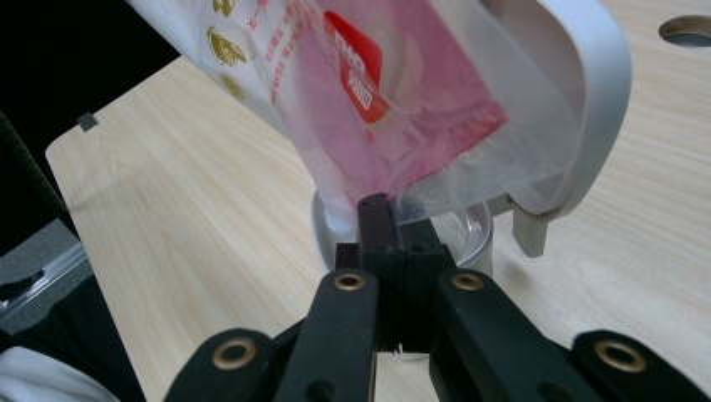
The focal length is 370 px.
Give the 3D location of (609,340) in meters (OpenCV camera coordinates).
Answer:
(0.040, 0.022, 0.057)

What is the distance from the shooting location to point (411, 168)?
0.320ft

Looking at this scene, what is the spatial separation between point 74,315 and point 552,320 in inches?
18.21

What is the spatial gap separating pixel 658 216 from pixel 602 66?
0.20 meters

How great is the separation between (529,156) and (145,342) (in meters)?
0.30

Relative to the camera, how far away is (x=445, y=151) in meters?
0.09

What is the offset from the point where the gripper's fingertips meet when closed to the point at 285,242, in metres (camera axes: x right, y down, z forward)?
(-0.065, 0.027, 0.183)

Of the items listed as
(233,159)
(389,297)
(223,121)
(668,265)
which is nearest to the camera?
(389,297)

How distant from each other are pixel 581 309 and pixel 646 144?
0.14 metres

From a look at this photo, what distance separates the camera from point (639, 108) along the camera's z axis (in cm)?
28.5

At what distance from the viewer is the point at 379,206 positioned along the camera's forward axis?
10.1cm

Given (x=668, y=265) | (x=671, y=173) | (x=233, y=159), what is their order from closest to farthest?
(x=668, y=265) < (x=671, y=173) < (x=233, y=159)

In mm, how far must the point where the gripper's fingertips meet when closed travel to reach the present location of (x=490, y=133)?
44

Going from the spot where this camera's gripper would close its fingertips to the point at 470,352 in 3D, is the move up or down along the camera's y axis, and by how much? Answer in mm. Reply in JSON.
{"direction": "down", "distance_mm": 17}

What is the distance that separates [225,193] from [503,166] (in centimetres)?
30.8

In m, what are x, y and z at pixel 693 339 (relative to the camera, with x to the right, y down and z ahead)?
(0.178, 0.073, 0.191)

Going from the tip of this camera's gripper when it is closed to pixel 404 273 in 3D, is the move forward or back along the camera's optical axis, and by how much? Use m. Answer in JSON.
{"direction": "back", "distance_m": 0.034}

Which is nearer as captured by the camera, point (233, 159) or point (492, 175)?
point (492, 175)

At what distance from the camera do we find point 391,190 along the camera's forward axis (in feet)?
0.36

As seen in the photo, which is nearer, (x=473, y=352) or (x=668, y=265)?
(x=473, y=352)

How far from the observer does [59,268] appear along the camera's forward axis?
1214 mm

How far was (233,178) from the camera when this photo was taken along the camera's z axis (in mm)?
358

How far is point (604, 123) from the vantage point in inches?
3.55

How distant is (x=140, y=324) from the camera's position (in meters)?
0.28

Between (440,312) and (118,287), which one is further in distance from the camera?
(118,287)

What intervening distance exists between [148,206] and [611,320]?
394 millimetres

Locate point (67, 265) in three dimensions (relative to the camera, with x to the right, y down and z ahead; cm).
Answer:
(-96.3, 21.8, 121.2)
